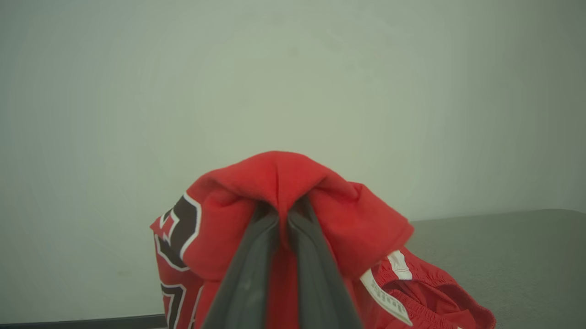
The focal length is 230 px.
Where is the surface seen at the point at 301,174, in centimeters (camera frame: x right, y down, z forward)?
(0.3, -0.3, 9.2)

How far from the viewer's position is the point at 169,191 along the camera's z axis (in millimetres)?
551

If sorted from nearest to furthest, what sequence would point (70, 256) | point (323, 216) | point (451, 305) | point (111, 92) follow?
point (323, 216)
point (451, 305)
point (111, 92)
point (70, 256)

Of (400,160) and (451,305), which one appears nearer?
(451,305)

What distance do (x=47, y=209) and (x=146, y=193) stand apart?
0.800 feet

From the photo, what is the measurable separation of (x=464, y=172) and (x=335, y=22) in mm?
552

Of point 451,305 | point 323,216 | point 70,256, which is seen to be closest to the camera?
point 323,216

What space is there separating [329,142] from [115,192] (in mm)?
539

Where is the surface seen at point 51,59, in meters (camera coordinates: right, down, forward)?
(-0.494, -0.250, 0.422)

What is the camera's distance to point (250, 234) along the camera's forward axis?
0.08m

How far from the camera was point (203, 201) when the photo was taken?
10.3cm

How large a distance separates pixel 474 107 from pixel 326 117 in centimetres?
39.9

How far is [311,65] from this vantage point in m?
0.49

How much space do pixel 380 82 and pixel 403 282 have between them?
43.3cm

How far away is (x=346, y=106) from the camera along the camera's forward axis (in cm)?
53.7

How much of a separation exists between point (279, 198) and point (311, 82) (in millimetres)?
485

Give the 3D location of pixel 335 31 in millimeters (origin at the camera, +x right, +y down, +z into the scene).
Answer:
(87, -322, 471)

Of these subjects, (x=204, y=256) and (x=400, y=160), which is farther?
(x=400, y=160)

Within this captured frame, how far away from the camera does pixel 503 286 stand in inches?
14.46

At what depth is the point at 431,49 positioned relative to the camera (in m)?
0.50

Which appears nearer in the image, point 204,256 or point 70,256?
point 204,256

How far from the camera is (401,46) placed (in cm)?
49.4

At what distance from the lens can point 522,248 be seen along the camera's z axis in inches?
18.17
